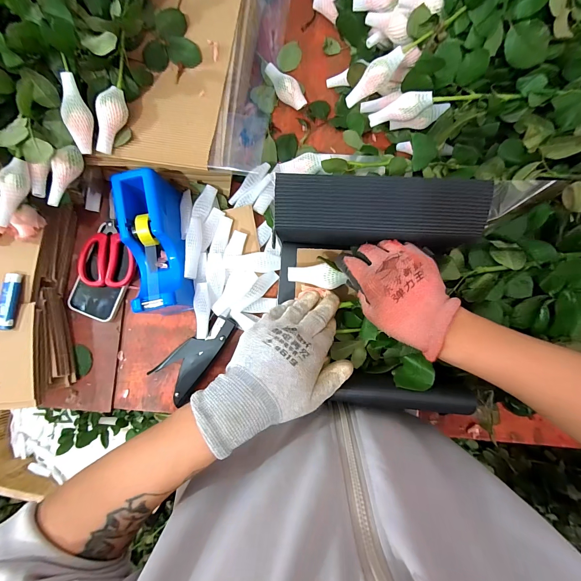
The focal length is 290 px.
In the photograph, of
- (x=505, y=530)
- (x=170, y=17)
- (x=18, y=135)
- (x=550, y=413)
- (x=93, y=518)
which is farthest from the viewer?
(x=170, y=17)

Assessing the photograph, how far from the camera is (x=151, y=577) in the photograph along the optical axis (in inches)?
7.12

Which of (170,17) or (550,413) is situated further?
(170,17)

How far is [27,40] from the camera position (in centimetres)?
32.3

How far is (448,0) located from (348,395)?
1.594 feet

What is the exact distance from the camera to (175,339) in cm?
47.0

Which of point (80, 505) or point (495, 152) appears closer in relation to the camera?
point (80, 505)

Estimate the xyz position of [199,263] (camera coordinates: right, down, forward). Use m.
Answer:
(-0.139, -0.041, 0.438)

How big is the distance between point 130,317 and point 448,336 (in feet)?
1.51

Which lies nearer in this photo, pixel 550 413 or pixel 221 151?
pixel 550 413

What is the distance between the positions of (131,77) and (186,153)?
0.393 ft

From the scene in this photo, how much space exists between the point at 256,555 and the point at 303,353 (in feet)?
0.46

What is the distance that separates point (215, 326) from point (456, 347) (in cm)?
32.9

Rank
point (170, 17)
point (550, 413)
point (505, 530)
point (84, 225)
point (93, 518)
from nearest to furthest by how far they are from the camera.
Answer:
point (505, 530) → point (93, 518) → point (550, 413) → point (170, 17) → point (84, 225)

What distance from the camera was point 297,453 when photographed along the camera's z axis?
0.826ft

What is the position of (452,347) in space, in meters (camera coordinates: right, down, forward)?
(0.148, 0.052, 0.260)

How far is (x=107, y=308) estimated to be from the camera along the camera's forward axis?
0.47 metres

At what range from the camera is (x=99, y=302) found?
0.47 meters

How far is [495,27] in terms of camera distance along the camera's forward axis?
353mm

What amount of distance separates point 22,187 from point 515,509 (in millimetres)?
607

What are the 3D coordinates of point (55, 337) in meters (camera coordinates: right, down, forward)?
(-0.370, 0.075, 0.451)

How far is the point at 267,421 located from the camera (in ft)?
0.79

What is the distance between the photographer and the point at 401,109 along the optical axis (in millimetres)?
394
